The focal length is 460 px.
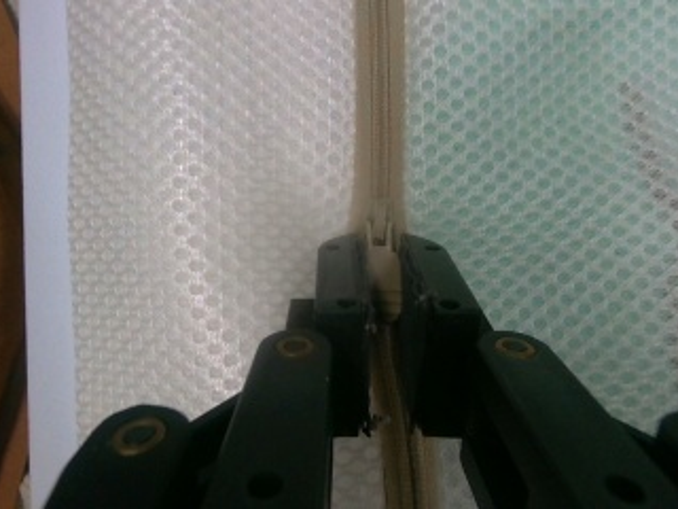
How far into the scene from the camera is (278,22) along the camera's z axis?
0.121 m

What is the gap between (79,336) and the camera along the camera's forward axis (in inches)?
5.02

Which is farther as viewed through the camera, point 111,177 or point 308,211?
point 111,177

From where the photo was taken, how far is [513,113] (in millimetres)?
119

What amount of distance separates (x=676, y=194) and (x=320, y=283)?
3.87 inches

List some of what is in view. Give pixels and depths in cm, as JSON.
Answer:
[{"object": "beige zip", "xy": [382, 117], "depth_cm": 10.0}]

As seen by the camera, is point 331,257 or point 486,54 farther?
point 486,54

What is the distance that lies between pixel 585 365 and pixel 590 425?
0.060m

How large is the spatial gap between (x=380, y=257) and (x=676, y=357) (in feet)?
0.272

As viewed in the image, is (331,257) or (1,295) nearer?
(331,257)

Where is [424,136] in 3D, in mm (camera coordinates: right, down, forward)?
(19, -26, 100)

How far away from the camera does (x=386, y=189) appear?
0.326 ft

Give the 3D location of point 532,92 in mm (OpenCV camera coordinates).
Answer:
(50, -42, 119)

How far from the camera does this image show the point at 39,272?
0.126 metres

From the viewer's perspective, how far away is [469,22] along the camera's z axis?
0.376 ft

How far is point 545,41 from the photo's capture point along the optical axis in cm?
11.7

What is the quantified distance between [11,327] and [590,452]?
0.204 metres

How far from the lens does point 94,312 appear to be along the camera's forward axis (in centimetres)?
12.7
